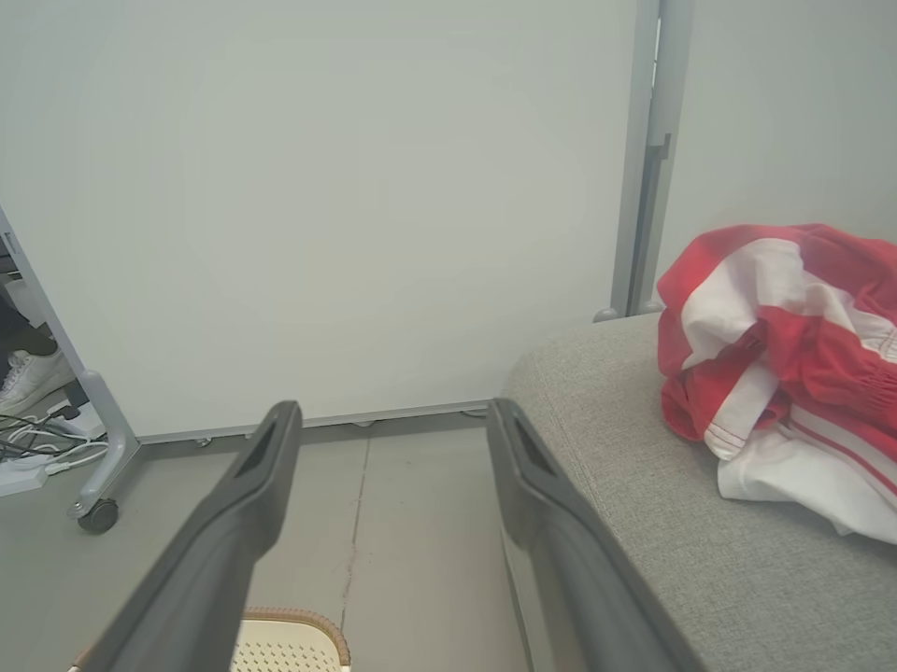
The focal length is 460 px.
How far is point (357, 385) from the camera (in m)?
0.891
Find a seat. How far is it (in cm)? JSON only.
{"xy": [789, 595], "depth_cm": 22.5}
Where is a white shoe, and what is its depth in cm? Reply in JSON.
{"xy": [41, 374], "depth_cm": 136.1}
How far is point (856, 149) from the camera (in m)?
0.660
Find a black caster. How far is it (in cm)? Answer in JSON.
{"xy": [100, 519], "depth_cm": 83.9}
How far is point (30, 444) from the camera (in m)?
1.123
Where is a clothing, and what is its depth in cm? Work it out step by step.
Position in the image: (822, 388)
Opposite edges: (822, 225), (822, 514)
Size in pixels = 514 - 225 = 289 px
Actual size: about 16.0 cm
Distance from the camera = focal length * actual size / size in pixels = 460 * 16.0 / 289 = 25.5 cm
